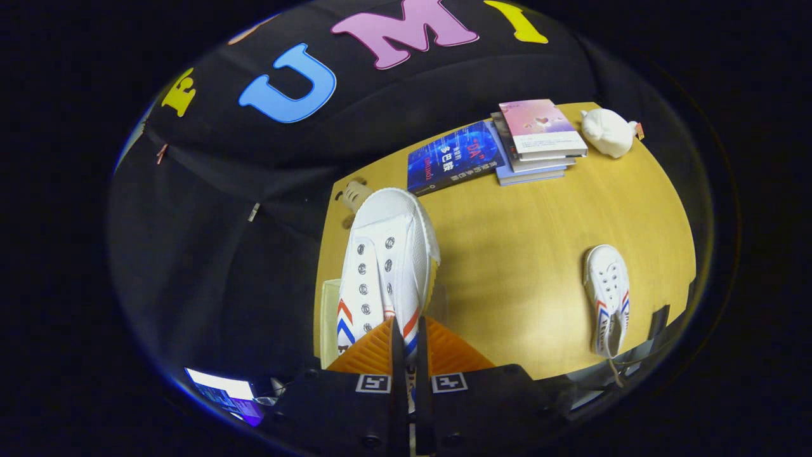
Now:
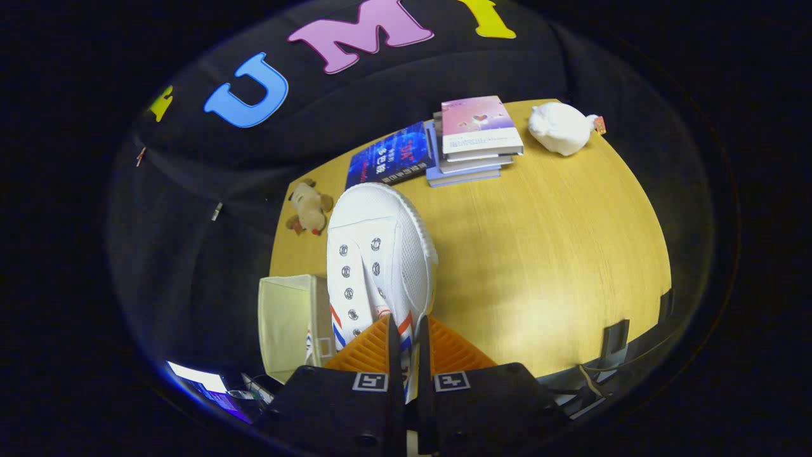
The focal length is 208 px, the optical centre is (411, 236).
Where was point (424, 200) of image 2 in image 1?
[494, 197]
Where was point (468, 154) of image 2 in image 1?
[539, 154]
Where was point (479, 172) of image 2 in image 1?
[546, 172]
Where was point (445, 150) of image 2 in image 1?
[519, 149]
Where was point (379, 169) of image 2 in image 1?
[447, 166]
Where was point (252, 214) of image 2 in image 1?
[292, 215]
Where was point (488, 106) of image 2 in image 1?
[545, 109]
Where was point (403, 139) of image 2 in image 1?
[467, 138]
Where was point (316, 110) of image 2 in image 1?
[367, 107]
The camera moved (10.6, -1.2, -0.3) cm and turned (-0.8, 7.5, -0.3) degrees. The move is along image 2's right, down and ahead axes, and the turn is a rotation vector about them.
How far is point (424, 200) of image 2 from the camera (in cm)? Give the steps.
In image 1: (494, 197)
Lens distortion: too large to triangulate
Estimated depth ≈ 46.3 cm
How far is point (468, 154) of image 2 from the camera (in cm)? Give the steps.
In image 1: (539, 154)
Lens distortion: too large to triangulate
Estimated depth ≈ 36.5 cm
